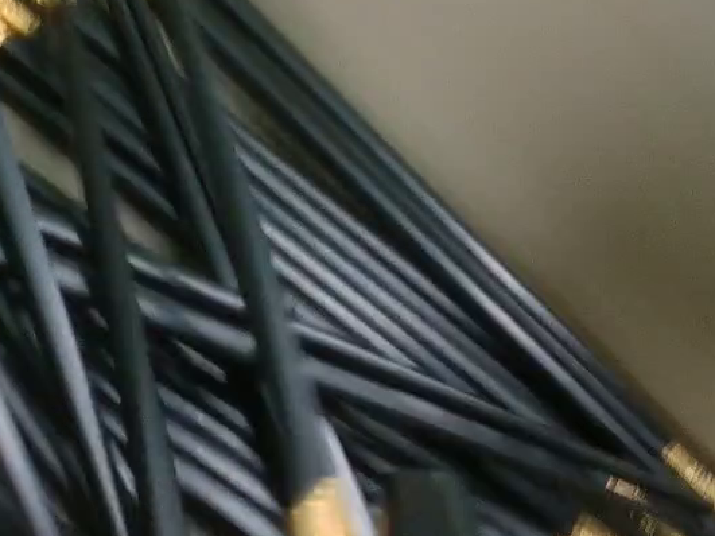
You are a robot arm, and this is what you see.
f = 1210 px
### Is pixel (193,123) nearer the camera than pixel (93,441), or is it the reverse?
Pixel (93,441).

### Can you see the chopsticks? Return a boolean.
True

